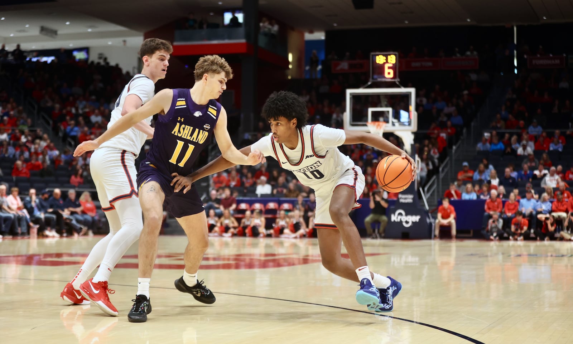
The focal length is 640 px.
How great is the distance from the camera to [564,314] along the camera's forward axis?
4.86 meters

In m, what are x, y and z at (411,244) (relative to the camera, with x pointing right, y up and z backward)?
(2.70, -1.58, -13.84)

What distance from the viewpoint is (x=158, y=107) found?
4895 mm

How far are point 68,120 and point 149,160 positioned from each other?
20818 millimetres

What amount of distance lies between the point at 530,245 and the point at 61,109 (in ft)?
62.6

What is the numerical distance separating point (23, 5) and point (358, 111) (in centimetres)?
1481

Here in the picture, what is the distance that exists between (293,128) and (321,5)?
2120 cm

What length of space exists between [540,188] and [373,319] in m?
13.6

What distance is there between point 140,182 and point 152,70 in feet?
3.41

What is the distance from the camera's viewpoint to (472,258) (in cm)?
1011

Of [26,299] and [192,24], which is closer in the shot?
[26,299]

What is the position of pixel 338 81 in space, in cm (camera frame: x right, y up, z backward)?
(224, 391, -2742)

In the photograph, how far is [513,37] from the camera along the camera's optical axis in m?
28.9

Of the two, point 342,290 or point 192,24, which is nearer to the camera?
point 342,290

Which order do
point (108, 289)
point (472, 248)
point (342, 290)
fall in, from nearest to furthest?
point (108, 289) → point (342, 290) → point (472, 248)

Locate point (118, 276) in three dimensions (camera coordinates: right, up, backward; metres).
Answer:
(-2.00, -1.24, -7.59)

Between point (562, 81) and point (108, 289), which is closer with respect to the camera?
point (108, 289)

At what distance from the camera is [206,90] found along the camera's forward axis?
5.00 meters

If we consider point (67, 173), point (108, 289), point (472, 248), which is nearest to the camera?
point (108, 289)

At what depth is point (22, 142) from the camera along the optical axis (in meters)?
21.3

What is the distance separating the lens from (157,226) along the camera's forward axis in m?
4.75

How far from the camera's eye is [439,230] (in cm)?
1662

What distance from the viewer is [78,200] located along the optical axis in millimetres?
18781
